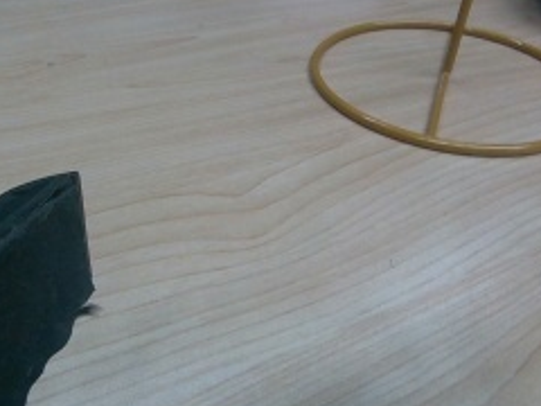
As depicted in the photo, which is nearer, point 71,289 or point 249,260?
point 71,289

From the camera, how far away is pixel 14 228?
0.07 metres

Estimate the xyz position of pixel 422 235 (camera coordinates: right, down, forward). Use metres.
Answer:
(0.058, 0.012, 0.188)

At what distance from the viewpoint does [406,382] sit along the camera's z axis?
14.3 centimetres

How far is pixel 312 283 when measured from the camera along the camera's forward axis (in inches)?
6.69

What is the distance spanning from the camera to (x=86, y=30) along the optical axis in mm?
328

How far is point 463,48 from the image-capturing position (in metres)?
0.32

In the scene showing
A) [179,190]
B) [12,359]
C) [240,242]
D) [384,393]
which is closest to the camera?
[12,359]

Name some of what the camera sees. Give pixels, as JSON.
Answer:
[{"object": "wire stand", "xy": [454, 86]}]

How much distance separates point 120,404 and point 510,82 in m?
0.27

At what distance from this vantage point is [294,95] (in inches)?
10.53

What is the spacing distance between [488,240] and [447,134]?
0.07 m

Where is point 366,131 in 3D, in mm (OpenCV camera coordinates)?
(48, -35, 242)

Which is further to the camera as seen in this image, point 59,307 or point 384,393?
point 384,393

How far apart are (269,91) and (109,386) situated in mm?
178

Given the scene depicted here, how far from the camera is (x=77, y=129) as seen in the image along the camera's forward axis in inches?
9.34

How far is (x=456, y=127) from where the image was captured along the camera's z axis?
9.70 inches

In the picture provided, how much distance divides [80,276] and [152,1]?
338 mm
